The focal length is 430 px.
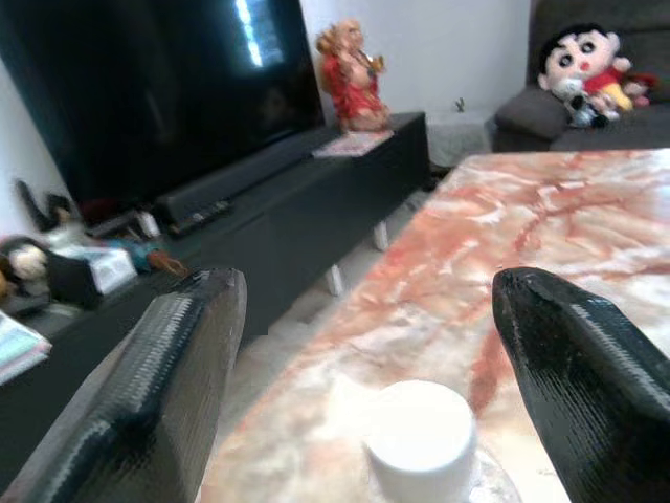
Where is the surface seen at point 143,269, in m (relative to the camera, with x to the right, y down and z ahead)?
(-0.423, 0.044, 0.912)

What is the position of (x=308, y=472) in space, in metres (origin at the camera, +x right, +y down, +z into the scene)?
(-0.019, 0.134, 0.255)

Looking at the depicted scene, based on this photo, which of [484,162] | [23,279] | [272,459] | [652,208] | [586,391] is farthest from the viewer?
[23,279]

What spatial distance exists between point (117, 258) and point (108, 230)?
0.615 ft

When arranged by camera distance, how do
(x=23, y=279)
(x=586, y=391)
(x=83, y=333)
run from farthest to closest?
(x=23, y=279)
(x=83, y=333)
(x=586, y=391)

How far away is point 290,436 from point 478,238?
0.974ft

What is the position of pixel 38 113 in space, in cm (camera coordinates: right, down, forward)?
(-62.7, -28.1, 87.7)

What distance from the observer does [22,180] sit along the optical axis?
38.56 inches

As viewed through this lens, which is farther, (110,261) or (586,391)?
(110,261)

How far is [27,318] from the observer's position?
84.2cm

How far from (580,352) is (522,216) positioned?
18.21 inches

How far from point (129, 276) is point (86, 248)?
14.7 cm

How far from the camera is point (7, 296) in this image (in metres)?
0.913

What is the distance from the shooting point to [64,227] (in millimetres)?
1034

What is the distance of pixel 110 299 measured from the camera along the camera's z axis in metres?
0.845

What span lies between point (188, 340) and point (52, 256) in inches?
38.16

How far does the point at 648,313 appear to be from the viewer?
12.43 inches

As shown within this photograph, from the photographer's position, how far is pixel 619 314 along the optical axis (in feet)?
0.227

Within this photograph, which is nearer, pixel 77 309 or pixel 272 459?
pixel 272 459

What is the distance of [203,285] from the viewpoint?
81mm

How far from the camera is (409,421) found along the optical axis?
4.29 inches

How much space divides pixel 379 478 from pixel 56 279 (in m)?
0.949
